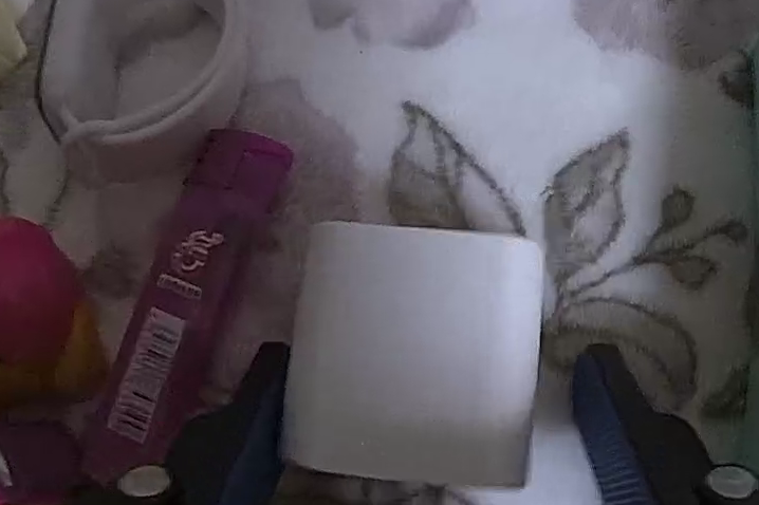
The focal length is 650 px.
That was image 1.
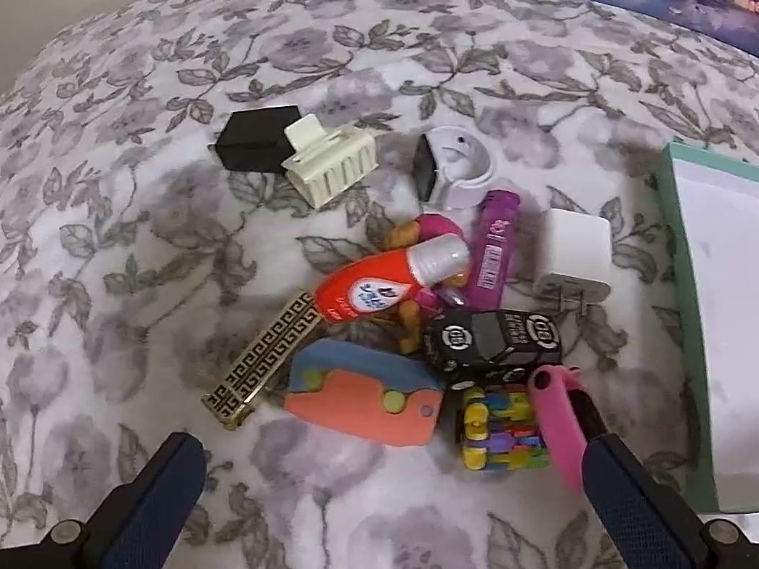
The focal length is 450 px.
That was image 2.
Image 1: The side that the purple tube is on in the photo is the left.
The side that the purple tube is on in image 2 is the right.
